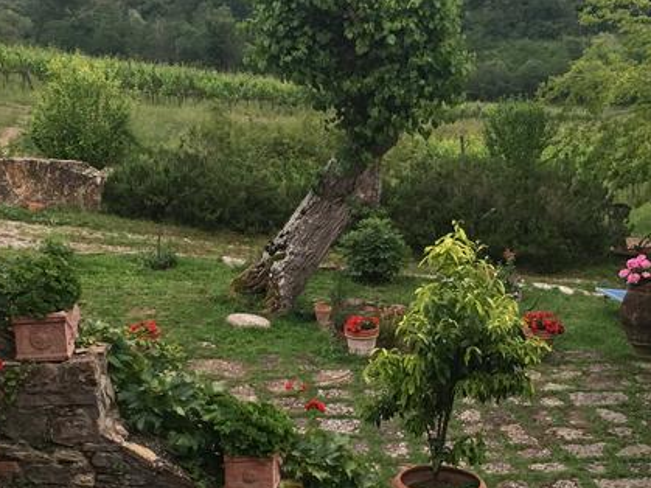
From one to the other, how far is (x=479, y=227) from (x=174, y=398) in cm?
1283

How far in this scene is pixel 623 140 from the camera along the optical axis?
17.7 m

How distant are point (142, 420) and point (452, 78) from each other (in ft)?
26.6

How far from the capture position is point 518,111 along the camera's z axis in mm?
20957

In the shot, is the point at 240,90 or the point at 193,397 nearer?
the point at 193,397

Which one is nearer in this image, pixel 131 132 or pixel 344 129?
pixel 344 129

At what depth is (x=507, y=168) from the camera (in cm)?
1974

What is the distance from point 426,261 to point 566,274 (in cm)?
1069

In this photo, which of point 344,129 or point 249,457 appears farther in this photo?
point 344,129

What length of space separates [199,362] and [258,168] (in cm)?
862

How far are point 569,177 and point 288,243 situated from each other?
7.10 meters

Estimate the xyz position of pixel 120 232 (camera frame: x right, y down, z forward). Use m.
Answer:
(-3.20, -0.18, 18.29)

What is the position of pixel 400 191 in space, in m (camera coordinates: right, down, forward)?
(1.24, -0.86, 19.38)

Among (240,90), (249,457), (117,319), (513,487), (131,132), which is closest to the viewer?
(249,457)

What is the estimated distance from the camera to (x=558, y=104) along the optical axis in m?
24.1

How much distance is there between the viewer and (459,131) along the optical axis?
35.2 metres

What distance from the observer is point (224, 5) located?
4508 cm

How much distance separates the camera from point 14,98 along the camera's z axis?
32.1m

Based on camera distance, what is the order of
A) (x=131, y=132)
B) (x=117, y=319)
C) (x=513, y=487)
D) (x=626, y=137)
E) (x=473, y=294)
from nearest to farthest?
1. (x=473, y=294)
2. (x=513, y=487)
3. (x=117, y=319)
4. (x=626, y=137)
5. (x=131, y=132)

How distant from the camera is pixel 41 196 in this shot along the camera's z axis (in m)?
19.3

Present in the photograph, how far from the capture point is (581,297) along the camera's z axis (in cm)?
1600

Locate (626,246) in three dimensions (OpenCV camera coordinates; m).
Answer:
(4.79, 0.04, 18.55)

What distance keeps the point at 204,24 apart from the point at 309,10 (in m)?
31.7
